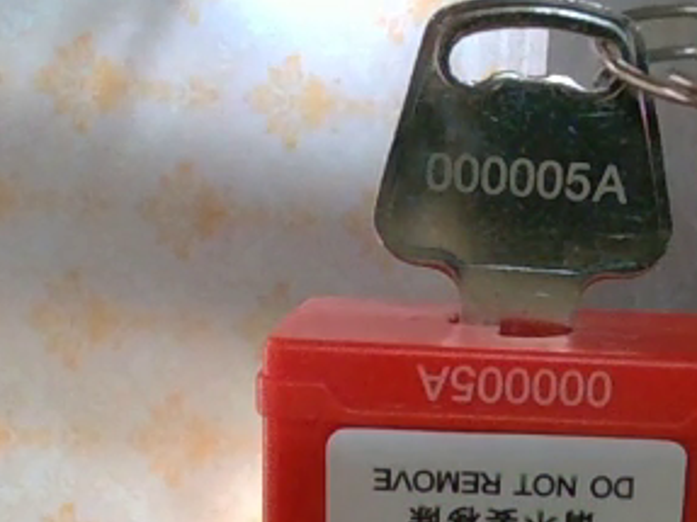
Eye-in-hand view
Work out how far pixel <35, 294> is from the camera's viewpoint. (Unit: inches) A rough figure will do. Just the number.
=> 24
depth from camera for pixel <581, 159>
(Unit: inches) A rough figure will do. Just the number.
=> 3
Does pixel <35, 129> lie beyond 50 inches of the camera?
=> no
